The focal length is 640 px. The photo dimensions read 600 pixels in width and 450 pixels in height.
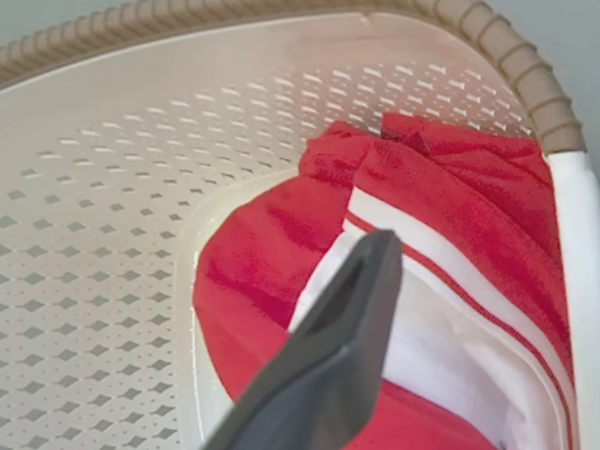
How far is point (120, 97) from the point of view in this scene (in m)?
0.278

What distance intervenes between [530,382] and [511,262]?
0.042m

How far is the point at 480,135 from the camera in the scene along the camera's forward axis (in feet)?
0.785

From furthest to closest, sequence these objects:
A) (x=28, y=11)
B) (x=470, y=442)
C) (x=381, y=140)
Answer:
1. (x=28, y=11)
2. (x=381, y=140)
3. (x=470, y=442)

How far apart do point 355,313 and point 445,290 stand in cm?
13.9

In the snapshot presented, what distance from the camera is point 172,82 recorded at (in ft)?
0.872

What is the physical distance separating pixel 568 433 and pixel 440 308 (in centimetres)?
6.1

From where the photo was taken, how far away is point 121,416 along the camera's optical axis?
1.157 feet

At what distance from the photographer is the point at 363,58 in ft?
0.721

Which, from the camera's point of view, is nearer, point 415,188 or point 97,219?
point 415,188

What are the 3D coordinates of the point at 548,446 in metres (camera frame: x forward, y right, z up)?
(0.197, 0.078, -0.073)

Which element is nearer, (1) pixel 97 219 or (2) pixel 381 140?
(2) pixel 381 140

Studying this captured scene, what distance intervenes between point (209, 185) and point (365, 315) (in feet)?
0.876

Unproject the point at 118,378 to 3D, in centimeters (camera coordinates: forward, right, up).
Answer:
(35.3, -8.4, -7.4)

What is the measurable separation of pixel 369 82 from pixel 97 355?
0.646 feet

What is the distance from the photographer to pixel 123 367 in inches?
13.98

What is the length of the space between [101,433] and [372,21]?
0.245 meters

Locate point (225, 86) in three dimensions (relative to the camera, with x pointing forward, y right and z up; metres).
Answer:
(0.264, -0.027, 0.053)

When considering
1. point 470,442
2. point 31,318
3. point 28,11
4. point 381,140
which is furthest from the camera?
point 28,11

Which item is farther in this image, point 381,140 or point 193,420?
point 193,420

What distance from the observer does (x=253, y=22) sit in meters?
0.215

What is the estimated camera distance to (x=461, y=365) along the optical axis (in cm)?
21.8

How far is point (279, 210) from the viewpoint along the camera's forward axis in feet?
0.895
